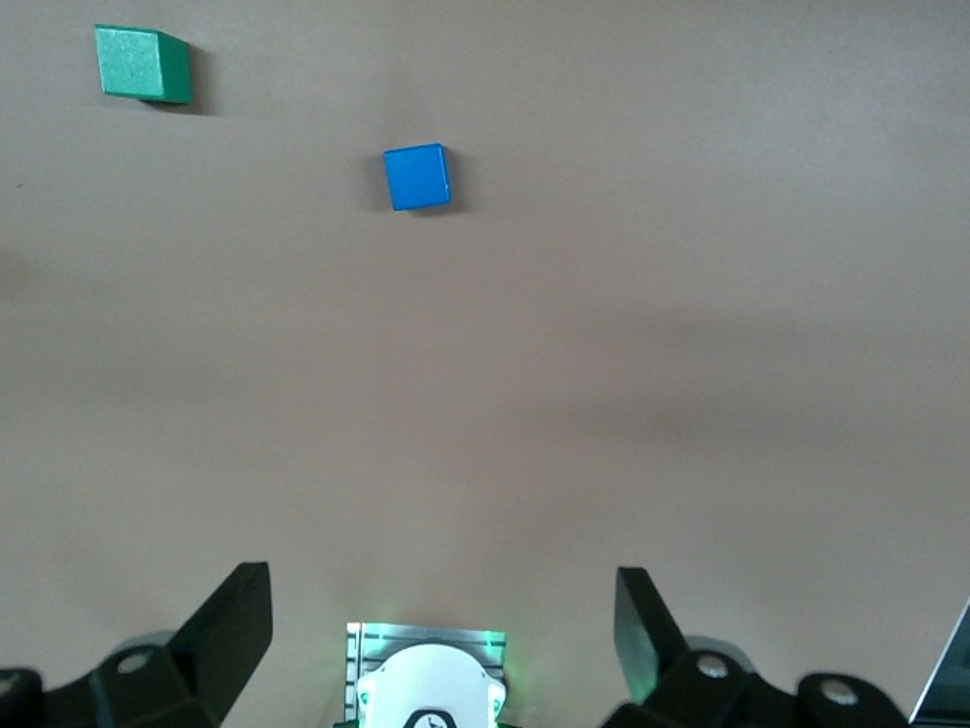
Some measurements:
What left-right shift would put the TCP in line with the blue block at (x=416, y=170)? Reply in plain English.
The side-to-side move that centers the gripper on the blue block at (x=416, y=170) is 5 cm left.
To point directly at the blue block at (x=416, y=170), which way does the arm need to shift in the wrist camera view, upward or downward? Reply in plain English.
In this camera frame, the fingers aim at the blue block at (x=416, y=170) once they move up.
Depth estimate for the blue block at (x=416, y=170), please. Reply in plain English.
The camera sees the blue block at (x=416, y=170) at a depth of 50 cm.
